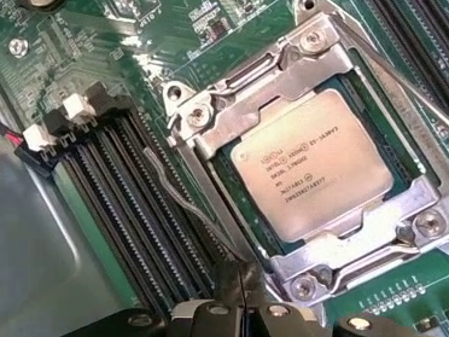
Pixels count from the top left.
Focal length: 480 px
Query: Suppose the metal-framed socket and the cpu switched positions. On which side of the cpu would the metal-framed socket then be, left or right?
[A] right
[B] left
Result: A
Query: To slide the cpu away from the centre of the photo, which side of it should I push, left or right?
[A] left
[B] right
Result: A
Query: With a gradient filter shading the lower part of the frame, which of the cpu or the metal-framed socket receives heavier shading?
[A] the cpu
[B] the metal-framed socket
Result: A
